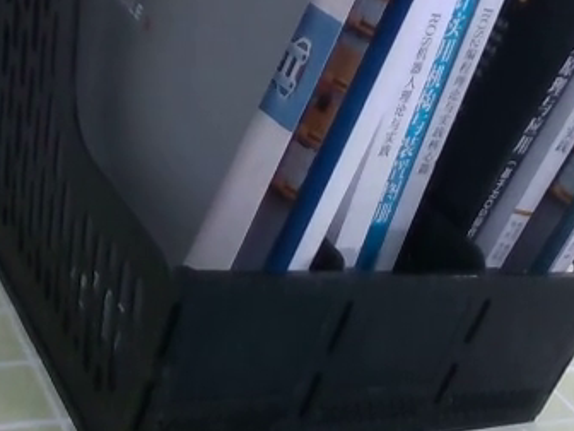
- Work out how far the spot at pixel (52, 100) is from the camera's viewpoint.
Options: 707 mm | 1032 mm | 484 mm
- 484 mm
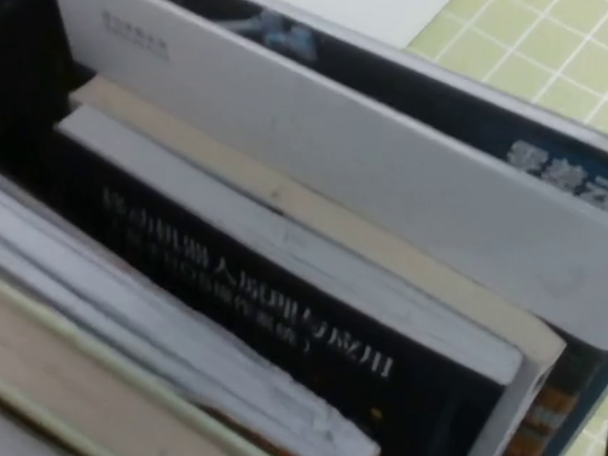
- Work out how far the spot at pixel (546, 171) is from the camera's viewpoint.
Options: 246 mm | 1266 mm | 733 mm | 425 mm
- 246 mm
